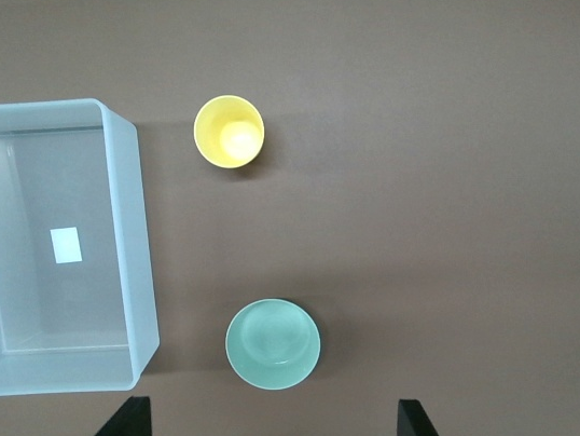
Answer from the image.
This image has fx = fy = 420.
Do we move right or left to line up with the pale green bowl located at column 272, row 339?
left
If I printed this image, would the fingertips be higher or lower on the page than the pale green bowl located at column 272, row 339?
lower
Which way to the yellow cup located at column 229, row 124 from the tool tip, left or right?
left
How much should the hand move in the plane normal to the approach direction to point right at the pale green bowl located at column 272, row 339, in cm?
3.3 cm left / 10.0 cm down
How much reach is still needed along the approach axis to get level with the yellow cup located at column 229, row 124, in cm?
around 37.5 cm
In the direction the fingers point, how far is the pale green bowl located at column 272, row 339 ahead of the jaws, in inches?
around 16.0 in
